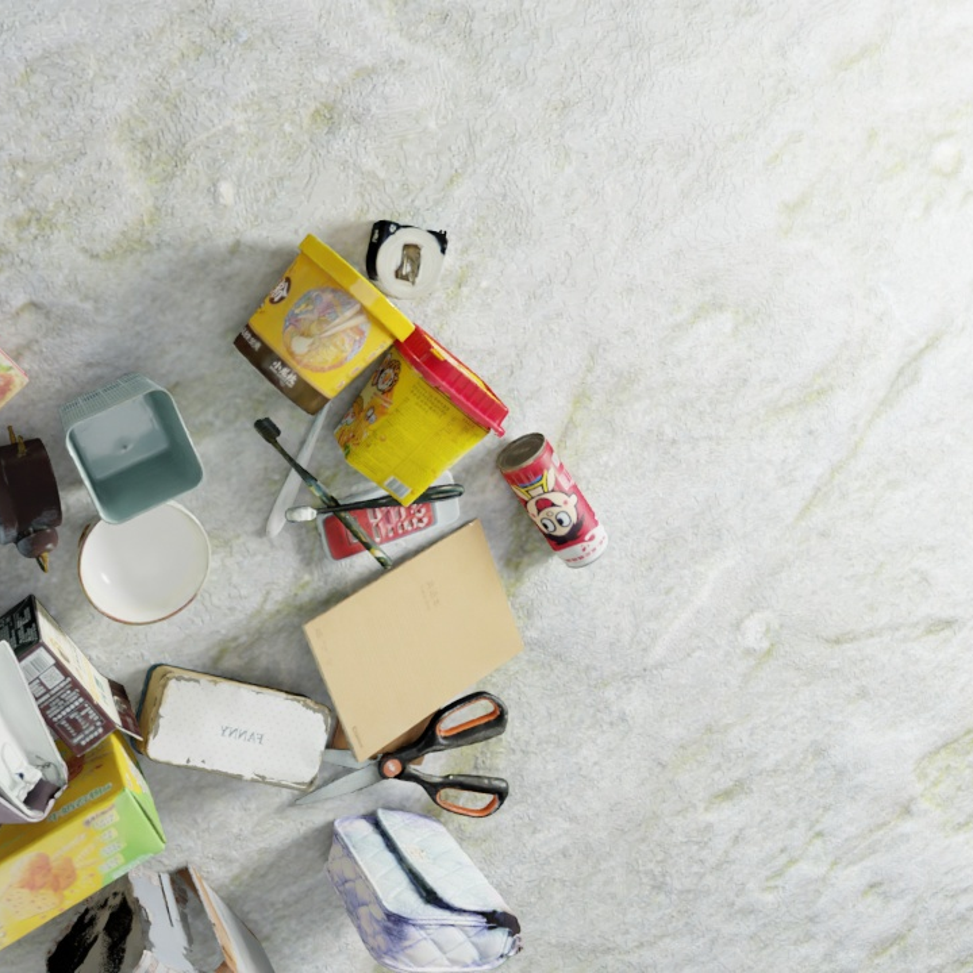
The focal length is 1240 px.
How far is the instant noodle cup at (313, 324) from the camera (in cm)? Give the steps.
Edge pixels: (305, 236), (406, 339)
Actual size across the view ≈ 12.1 cm
Size in pixels = √((406 − 305)² + (339 − 236)²) = 144 px
Distance from the camera = focal length × actual size ÷ size in pixels = 1240 × 12.1 ÷ 144 = 104.2 cm
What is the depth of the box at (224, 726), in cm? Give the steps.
Edge pixels: (139, 707), (327, 748)
Actual size across the view ≈ 17.4 cm
Size in pixels = √((327 − 139)² + (748 − 707)²) = 192 px
Distance from the camera = focal length × actual size ÷ size in pixels = 1240 × 17.4 ÷ 192 = 112.4 cm
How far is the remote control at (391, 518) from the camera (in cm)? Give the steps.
Edge pixels: (318, 526), (458, 484)
Actual size across the view ≈ 13.6 cm
Size in pixels = √((458 − 318)² + (526 − 484)²) = 146 px
Distance from the camera = focal length × actual size ÷ size in pixels = 1240 × 13.6 ÷ 146 = 115.5 cm
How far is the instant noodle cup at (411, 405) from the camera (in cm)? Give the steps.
Edge pixels: (467, 366), (369, 479)
Actual size across the view ≈ 13.2 cm
Size in pixels = √((467 − 369)² + (479 − 366)²) = 150 px
Distance from the camera = focal length × actual size ÷ size in pixels = 1240 × 13.2 ÷ 150 = 109.1 cm
